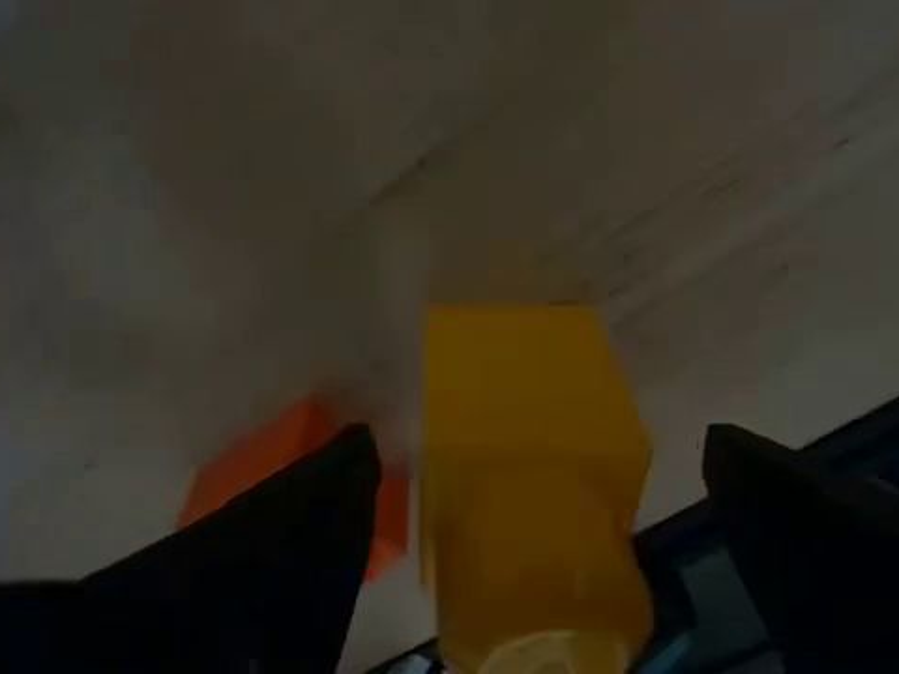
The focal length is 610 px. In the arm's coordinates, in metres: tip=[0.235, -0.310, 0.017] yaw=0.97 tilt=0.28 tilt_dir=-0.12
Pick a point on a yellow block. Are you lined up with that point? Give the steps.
Yellow block: at (527, 440)
Where the gripper would land: (532, 391)
Error right in the image: about -0.008 m
Error up in the image: about 0.021 m, after correcting for the viewing angle (in raw pixels, the point is below the landing spot)
Image right, in the arm's axes = (cos(yaw), sin(yaw)) = (cos(0.97), sin(0.97)) = (0.565, 0.825)
Image up, in the arm's axes = (-sin(yaw), cos(yaw)) = (-0.825, 0.565)
Move = error right * image right + error up * image up = -0.008 * (0.565, 0.825) + 0.021 * (-0.825, 0.565) = (-0.022, 0.005) m
New position = tip + move = (0.235, -0.310) + (-0.022, 0.005) = (0.213, -0.305) m
Distance to move = sqrt((-0.022)^2 + 0.005^2) = 0.023 m
Lined up (within 0.02 m)? 0.023 >= 0.02, so no
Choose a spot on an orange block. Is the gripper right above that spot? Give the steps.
Orange block: at (257, 457)
Where the gripper would land: (532, 391)
Error right in the image: about -0.055 m
Error up in the image: about -0.006 m
Image right, in the arm's axes = (cos(yaw), sin(yaw)) = (cos(0.97), sin(0.97)) = (0.565, 0.825)
Image up, in the arm's axes = (-sin(yaw), cos(yaw)) = (-0.825, 0.565)
Move = error right * image right + error up * image up = -0.055 * (0.565, 0.825) + (-0.006) * (-0.825, 0.565) = (-0.026, -0.049) m
New position = tip + move = (0.235, -0.310) + (-0.026, -0.049) = (0.209, -0.359) m
Distance to move = sqrt((-0.026)^2 + (-0.049)^2) = 0.055 m
Lined up (within 0.02 m)? 0.055 >= 0.02, so no
